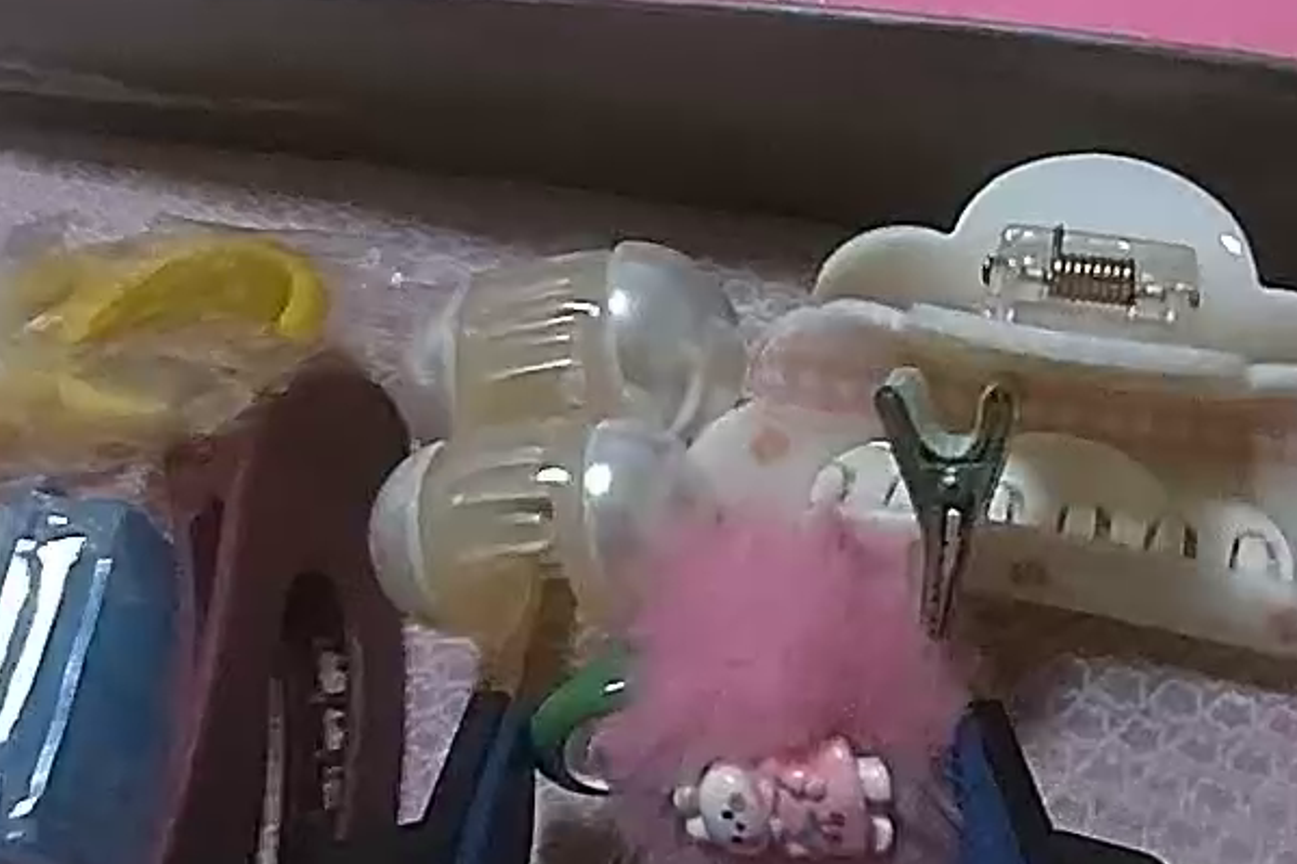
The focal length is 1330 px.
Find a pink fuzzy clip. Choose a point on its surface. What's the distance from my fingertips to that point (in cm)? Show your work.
Where the fingertips would meet: pixel (746, 774), depth ≈ 12.9 cm
Pink fuzzy clip: pixel (776, 756), depth ≈ 10.9 cm
Forward = object depth − fingertip depth = 10.9 − 12.9 = -2.0 cm
Right of the fingertips ≈ 0.2 cm
Down from the fingertips ≈ -0.7 cm
Distance = √(forward² + right² + down²) = √((-2.0)² + 0.2² + (-0.7)²) = 2.1 cm
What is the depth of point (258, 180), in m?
0.192
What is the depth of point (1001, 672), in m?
0.133
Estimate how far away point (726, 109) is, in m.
0.155
